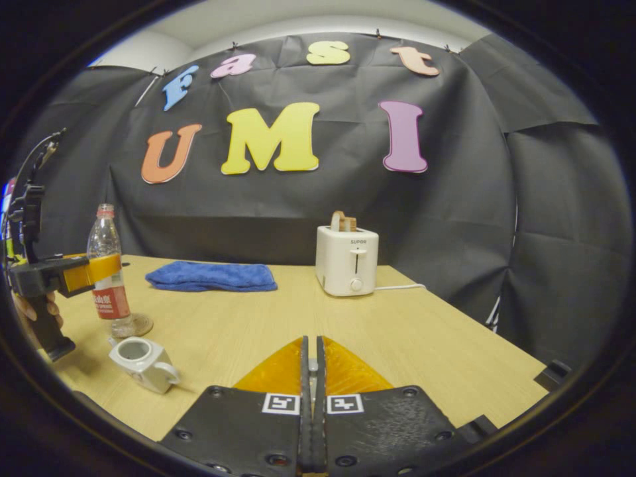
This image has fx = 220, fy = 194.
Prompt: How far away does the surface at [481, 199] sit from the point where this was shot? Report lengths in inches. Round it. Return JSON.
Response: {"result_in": 25}

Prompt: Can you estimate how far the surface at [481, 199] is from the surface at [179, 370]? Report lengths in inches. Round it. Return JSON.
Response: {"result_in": 39}

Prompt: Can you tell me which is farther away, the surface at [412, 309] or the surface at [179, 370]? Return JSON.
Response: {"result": "surface at [412, 309]"}

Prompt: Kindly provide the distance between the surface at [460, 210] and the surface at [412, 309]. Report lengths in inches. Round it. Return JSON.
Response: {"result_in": 19}

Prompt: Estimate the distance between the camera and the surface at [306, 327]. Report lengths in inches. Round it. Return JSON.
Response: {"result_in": 14}

